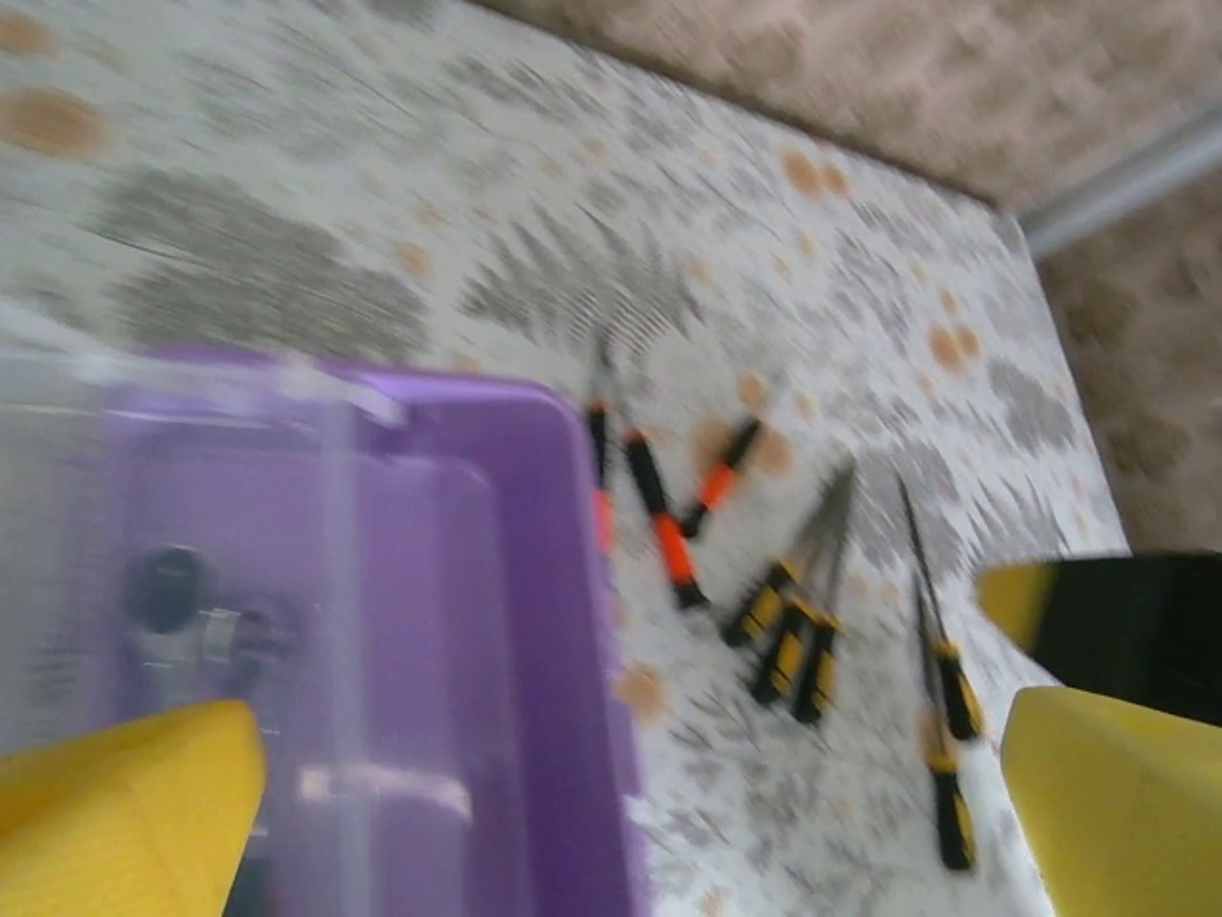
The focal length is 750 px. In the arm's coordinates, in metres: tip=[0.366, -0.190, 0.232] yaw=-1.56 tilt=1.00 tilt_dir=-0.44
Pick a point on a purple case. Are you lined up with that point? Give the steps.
Purple case: pixel (411, 633)
Where the gripper would land, going straight down: (290, 767)
Offset right in the picture ≈ 0.038 m
Offset up in the picture ≈ 0.051 m
Picture right, in the arm's axes = (cos(yaw), sin(yaw)) = (cos(-1.56), sin(-1.56)) = (0.011, -1.000)
Picture up, in the arm's axes = (-sin(yaw), cos(yaw)) = (1.000, 0.011)
Move = offset right × picture right + offset up × picture up = 0.038 × (0.011, -1.000) + 0.051 × (1.000, 0.011) = (0.051, -0.037) m
Target = tip + move = (0.366, -0.190) + (0.051, -0.037) = (0.417, -0.227) m
Distance to move = √(0.051² + (-0.037)²) = 0.063 m
Lined up (within 0.02 m)? 0.063 ≥ 0.02, so no
